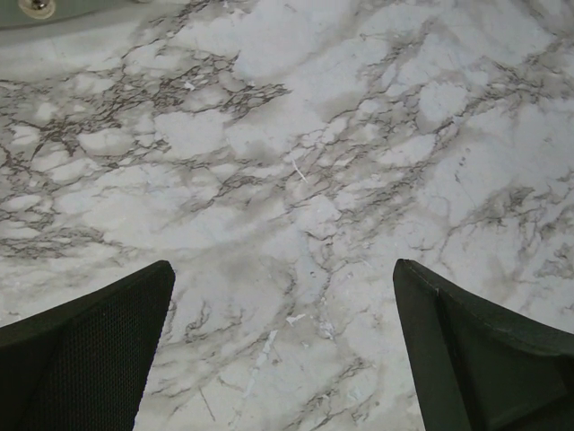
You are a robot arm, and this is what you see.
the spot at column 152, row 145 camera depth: 12.9 inches
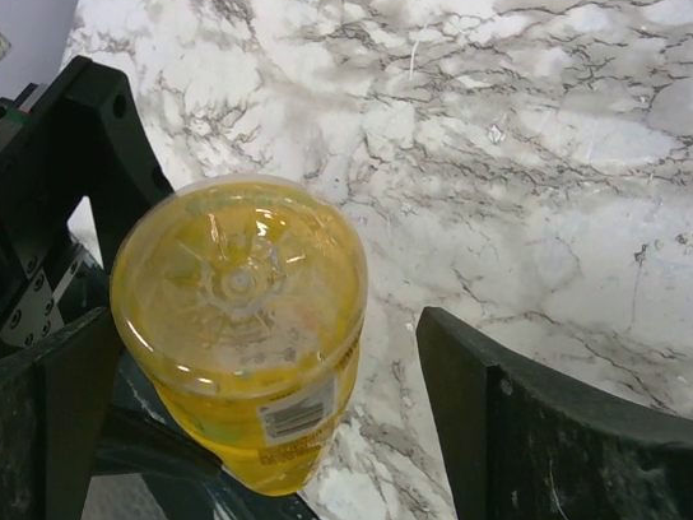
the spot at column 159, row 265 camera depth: 5.7 inches
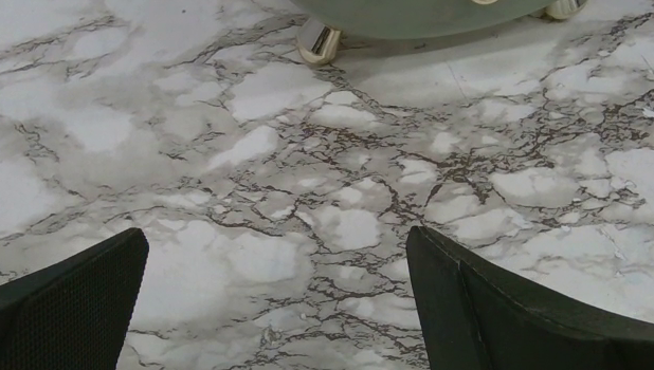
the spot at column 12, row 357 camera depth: 2.9 inches
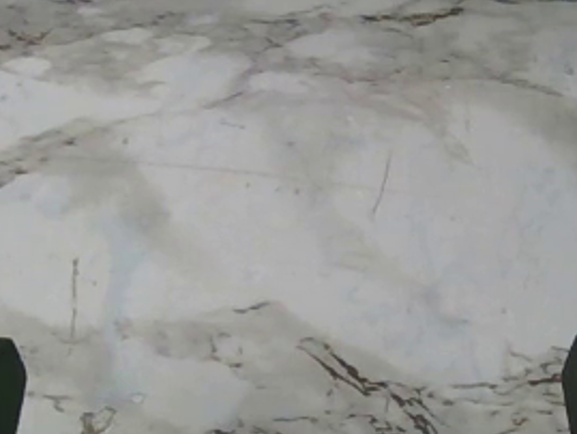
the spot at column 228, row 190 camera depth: 9.7 inches
